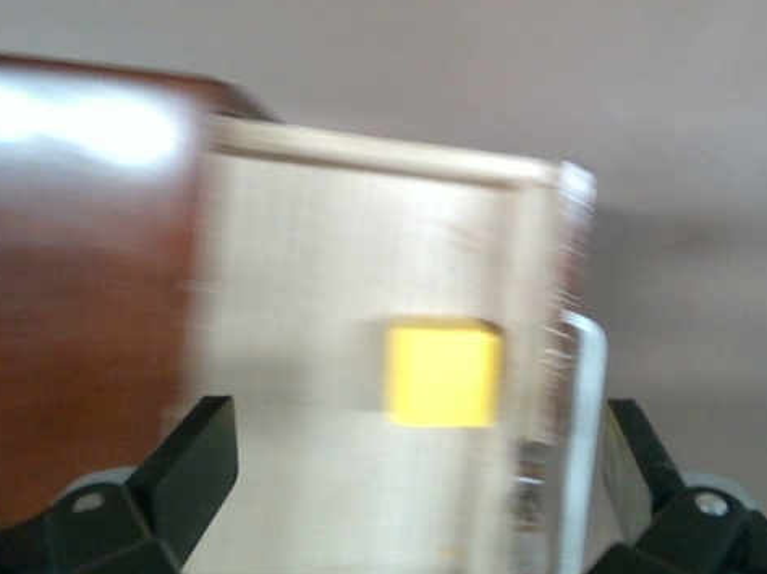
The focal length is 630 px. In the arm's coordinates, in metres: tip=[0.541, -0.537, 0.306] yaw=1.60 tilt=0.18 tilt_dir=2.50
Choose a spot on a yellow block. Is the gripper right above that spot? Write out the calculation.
Yellow block: at (442, 359)
Going straight down, the gripper lands at: (405, 332)
Error right in the picture ≈ 0.020 m
Error up in the picture ≈ -0.015 m
Picture right, in the arm's axes = (cos(yaw), sin(yaw)) = (cos(1.60), sin(1.60)) = (-0.029, 1.000)
Picture up, in the arm's axes = (-sin(yaw), cos(yaw)) = (-1.000, -0.029)
Move = error right · picture right + error up · picture up = 0.020 · (-0.029, 1.000) + (-0.015) · (-1.000, -0.029) = (0.014, 0.020) m
Target = tip + move = (0.541, -0.537) + (0.014, 0.020) = (0.555, -0.517) m
Distance to move = √(0.014² + 0.020²) = 0.024 m
Lined up (within 0.02 m)? 0.024 ≥ 0.02, so no
